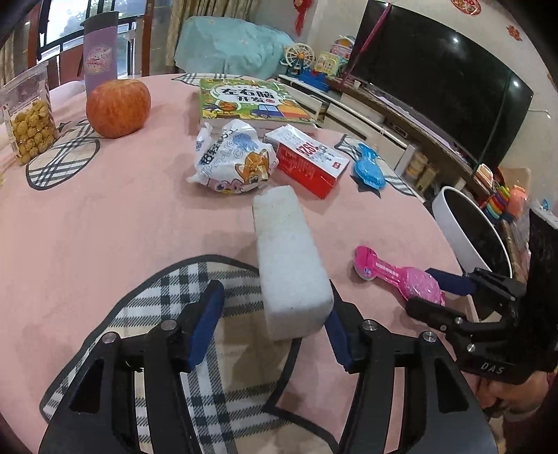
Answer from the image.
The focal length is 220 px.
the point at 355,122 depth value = 1144 millimeters.
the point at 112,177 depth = 163 millimeters.
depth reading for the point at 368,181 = 231 millimeters.
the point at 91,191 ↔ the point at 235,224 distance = 144 millimeters.
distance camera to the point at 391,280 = 152 millimeters.
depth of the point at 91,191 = 148 millimeters.
